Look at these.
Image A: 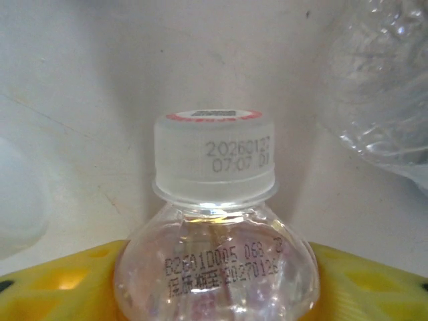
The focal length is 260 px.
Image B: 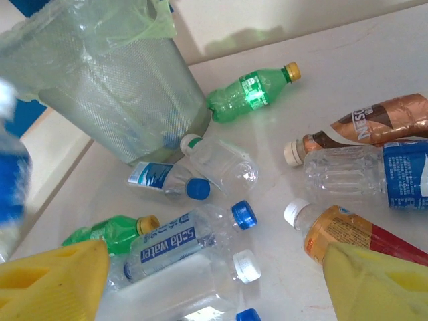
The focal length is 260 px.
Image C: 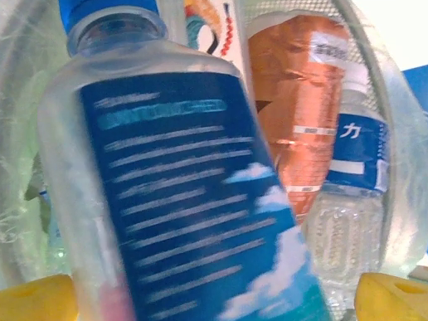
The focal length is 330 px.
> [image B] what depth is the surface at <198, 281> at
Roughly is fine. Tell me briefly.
10 inches, roughly.
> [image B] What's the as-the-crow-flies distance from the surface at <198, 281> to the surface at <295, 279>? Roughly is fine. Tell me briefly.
Around 4 inches.
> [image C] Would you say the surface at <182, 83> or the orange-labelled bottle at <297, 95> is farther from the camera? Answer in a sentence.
The orange-labelled bottle at <297, 95> is further.
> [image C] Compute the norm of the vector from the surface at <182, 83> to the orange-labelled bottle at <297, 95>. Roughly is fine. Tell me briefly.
Somewhere around 3 inches.
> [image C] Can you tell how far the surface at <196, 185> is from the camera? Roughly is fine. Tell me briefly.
About 3 inches.
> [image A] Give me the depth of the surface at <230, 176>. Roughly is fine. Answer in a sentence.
It's roughly 3 inches from the lens.
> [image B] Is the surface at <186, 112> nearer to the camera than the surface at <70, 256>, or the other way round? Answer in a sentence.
I'd say the surface at <70, 256>.
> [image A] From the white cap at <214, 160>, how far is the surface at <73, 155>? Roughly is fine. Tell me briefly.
About 2 inches apart.
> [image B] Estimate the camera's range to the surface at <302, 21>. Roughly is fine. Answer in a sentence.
It's roughly 21 inches from the lens.
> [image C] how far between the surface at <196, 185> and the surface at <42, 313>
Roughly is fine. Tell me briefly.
Roughly 2 inches in a straight line.
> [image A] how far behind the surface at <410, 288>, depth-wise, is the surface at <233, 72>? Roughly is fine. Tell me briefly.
Roughly 1 inch farther from the camera.
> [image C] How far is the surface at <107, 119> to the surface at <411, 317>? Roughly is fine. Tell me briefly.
Looks like 3 inches.
